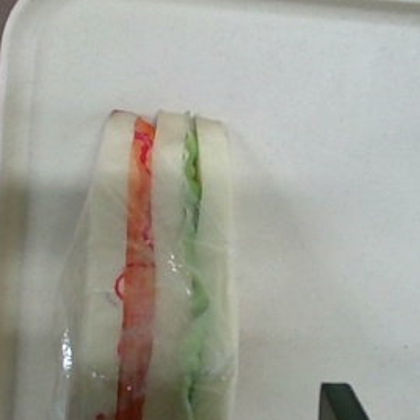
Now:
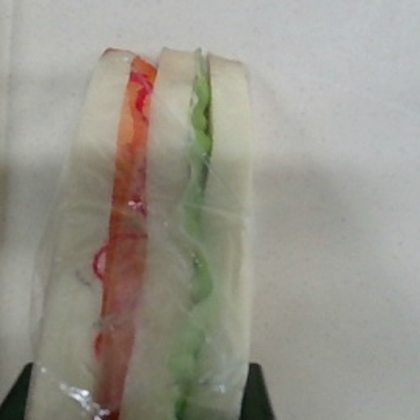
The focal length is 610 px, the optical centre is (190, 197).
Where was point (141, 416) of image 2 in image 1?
[160, 398]
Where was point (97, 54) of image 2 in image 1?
[105, 113]
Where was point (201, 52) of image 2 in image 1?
[189, 114]
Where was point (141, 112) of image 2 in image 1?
[145, 164]
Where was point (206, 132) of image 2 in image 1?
[195, 180]
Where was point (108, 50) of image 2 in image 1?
[115, 111]
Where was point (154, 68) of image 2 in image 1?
[153, 127]
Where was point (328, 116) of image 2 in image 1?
[290, 165]
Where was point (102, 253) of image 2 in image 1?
[121, 278]
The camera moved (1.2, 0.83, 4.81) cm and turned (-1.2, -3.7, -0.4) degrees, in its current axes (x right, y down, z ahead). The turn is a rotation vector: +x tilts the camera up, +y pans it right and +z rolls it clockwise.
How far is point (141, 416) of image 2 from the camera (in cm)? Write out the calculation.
Match in image 1: (160, 398)
Lens distortion: small
Without the rotation = (160, 398) rotated by (1.2, 3.7, 0.4) degrees = (198, 384)
Disparity in x = 198 − 141 = 57 px
Pixels from centre = 198 − 190 = 8 px
Depth = (focal length × move right − pixels from centre × move ahead) ÷ disparity = (610 × 1.2 − 8 × 4.81) ÷ 57 = (732 − 38.48) ÷ 57 = 693.52 ÷ 57 = 12.2 cm
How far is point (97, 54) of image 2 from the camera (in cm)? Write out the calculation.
Match in image 1: (105, 113)
Lens distortion: small
Without the rotation = (105, 113) rotated by (1.2, 3.7, 0.4) degrees = (145, 100)
Disparity in x = 145 − 97 = 48 px
Pixels from centre = 145 − 190 = -45 px
Depth = (focal length × move right − pixels from centre × move ahead) ÷ disparity = (610 × 1.2 − (-45) × 4.81) ÷ 48 = (732 − (-216.45)) ÷ 48 = 948.45 ÷ 48 = 19.8 cm
